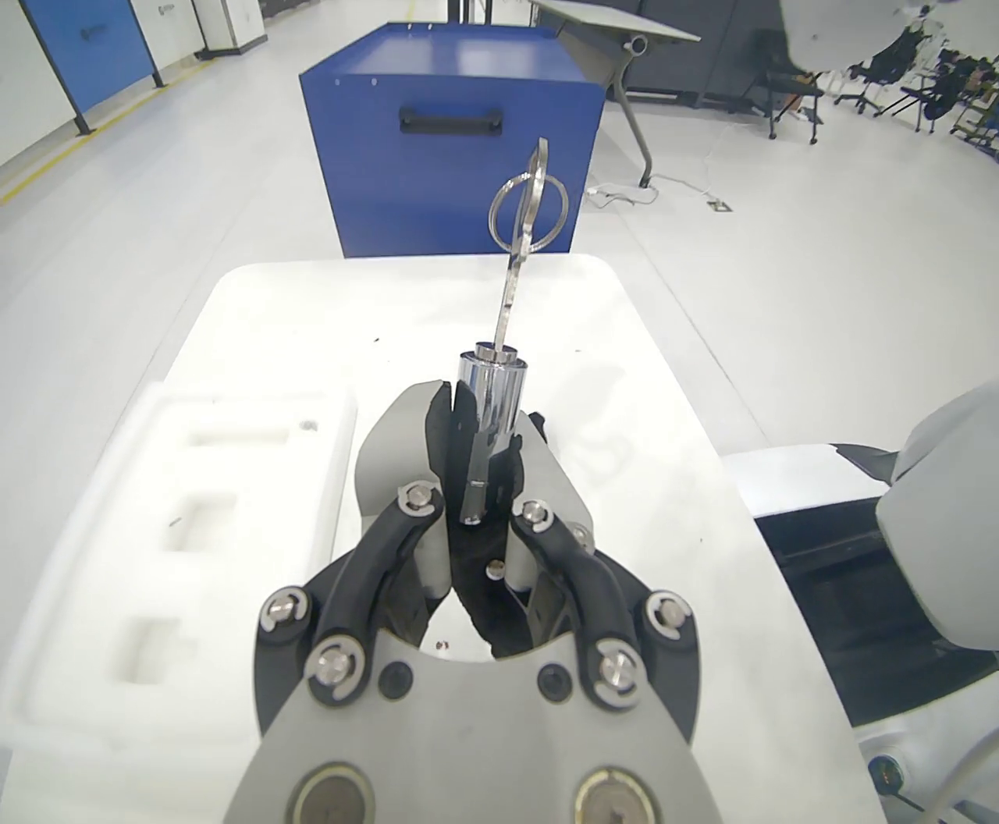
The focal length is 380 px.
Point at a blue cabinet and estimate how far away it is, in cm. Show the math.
Pixel: (453, 141)
Edges: (314, 141), (595, 135)
Size in the image = sqrt((595 - 314)^2 + (141 - 135)^2) = 281 px
Real size ≈ 40.5 cm
Depth = focal length * real size / size in the image = 380 * 40.5 / 281 = 54.8 cm
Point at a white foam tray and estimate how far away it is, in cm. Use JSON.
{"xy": [102, 498], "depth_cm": 29.3}
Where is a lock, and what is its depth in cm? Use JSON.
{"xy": [495, 391], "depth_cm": 11.0}
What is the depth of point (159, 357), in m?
1.262
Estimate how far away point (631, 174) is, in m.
2.377
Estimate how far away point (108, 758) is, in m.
0.192
